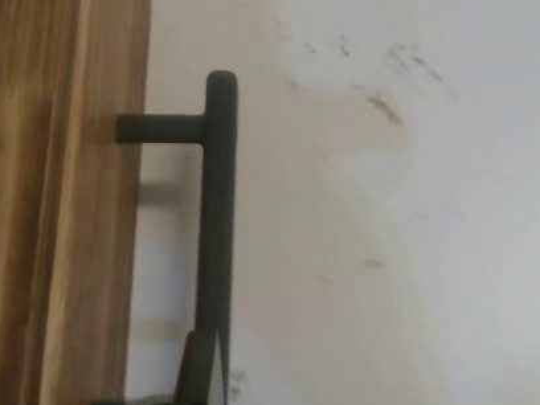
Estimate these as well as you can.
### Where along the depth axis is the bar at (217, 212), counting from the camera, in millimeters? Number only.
344

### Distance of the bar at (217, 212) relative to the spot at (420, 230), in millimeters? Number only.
123

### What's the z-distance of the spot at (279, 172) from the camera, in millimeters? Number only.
426

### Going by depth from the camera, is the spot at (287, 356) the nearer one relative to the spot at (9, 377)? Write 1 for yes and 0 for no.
0

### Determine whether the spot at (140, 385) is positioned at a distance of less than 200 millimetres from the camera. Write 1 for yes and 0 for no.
0

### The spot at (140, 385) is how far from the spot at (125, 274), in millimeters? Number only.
56

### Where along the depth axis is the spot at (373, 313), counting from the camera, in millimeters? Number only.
402

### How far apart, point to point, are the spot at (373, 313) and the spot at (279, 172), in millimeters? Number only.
89

